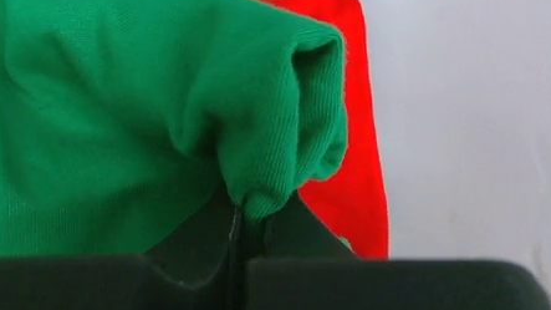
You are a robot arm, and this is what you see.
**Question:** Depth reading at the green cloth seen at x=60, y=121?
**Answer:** 14.0 centimeters

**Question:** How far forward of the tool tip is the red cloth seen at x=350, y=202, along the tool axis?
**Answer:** 2.3 centimeters

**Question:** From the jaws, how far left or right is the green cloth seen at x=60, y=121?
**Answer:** 5.7 centimeters left

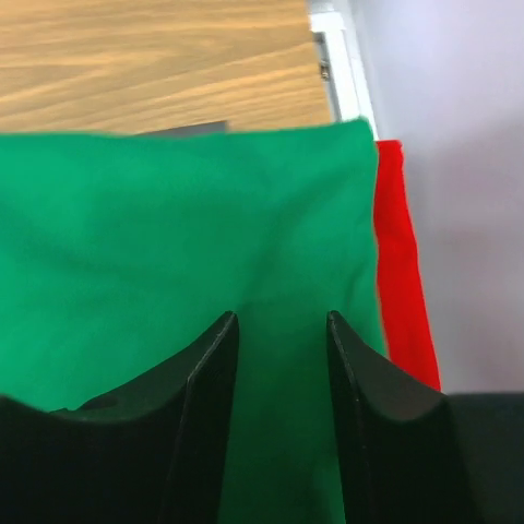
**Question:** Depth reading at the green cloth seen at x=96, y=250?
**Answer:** 15.0 centimeters

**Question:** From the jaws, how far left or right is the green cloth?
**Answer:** 6.4 centimeters left

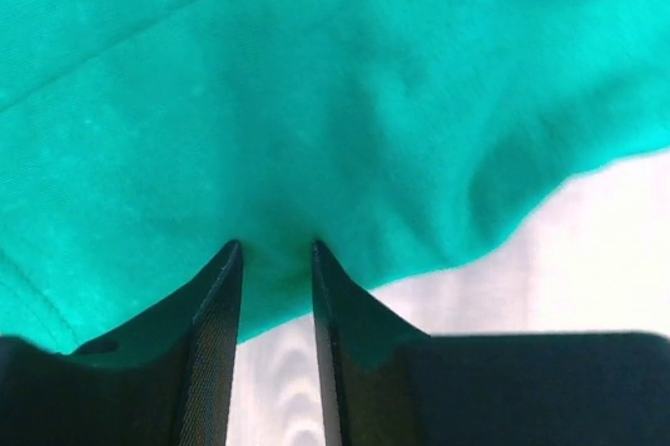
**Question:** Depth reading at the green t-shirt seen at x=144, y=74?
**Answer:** 12.7 centimeters

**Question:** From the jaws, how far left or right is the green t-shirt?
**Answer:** 3.3 centimeters left

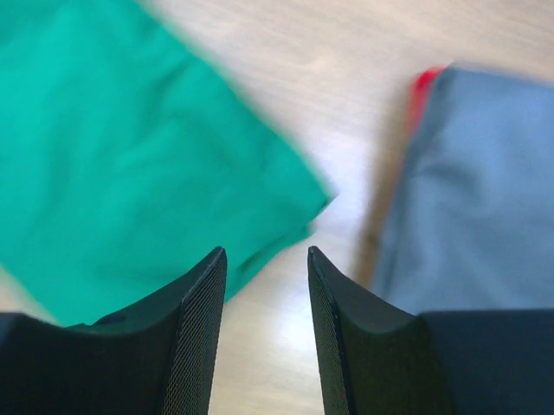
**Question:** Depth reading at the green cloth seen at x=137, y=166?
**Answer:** 23.6 centimeters

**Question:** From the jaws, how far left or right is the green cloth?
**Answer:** 9.2 centimeters left

